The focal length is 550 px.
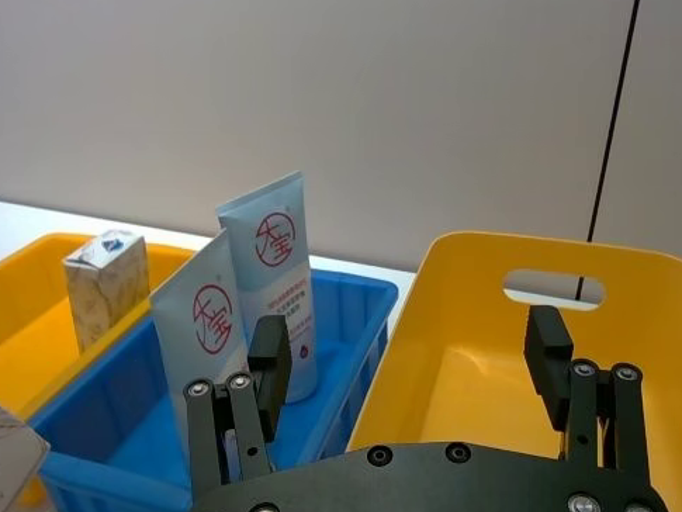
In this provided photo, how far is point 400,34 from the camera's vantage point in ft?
1.56

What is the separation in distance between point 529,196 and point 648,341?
17.6cm

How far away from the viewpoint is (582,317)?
1.315ft

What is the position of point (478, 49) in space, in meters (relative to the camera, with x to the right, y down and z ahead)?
(0.115, -0.172, 0.456)

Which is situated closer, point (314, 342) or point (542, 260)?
point (542, 260)

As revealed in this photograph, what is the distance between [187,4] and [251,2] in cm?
6.9

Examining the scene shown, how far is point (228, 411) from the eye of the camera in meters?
0.15

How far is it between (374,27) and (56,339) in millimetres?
399

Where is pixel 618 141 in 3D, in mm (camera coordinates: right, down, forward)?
(233, -97, 448)

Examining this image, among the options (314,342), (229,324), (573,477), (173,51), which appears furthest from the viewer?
(173,51)

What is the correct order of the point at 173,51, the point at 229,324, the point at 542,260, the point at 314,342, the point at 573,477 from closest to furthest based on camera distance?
the point at 573,477 < the point at 229,324 < the point at 542,260 < the point at 314,342 < the point at 173,51

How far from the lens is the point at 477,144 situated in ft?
1.64

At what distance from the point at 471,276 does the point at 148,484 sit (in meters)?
0.26

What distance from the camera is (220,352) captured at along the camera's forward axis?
309 mm

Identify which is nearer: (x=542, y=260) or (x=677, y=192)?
(x=542, y=260)

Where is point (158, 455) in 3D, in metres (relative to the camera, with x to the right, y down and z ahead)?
(-0.131, 0.143, 0.404)

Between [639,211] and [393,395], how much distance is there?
30.1 centimetres

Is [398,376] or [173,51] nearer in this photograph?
[398,376]

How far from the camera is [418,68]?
0.48m

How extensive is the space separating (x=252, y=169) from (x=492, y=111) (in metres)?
0.27

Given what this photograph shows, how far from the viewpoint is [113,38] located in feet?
1.95

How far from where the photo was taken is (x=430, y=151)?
0.52 meters

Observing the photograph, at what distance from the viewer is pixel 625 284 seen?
379mm
